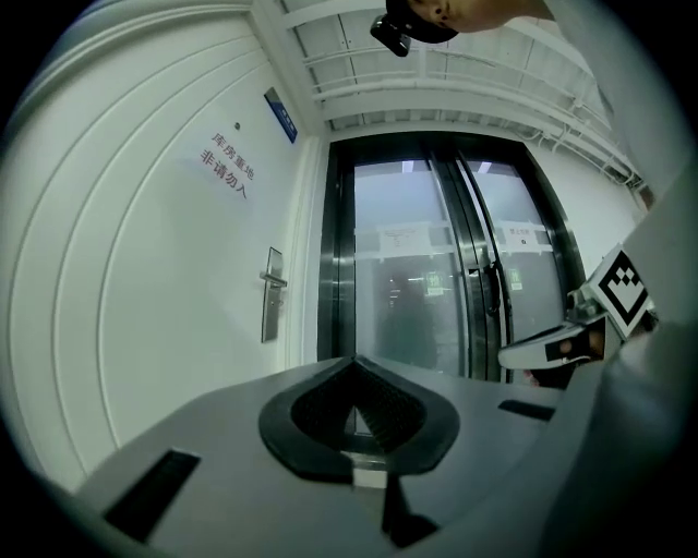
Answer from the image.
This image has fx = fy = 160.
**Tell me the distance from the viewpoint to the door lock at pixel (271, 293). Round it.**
54 cm

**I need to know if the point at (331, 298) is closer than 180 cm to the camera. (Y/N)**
Y

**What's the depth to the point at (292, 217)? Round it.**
70 cm

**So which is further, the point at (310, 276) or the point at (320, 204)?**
the point at (320, 204)

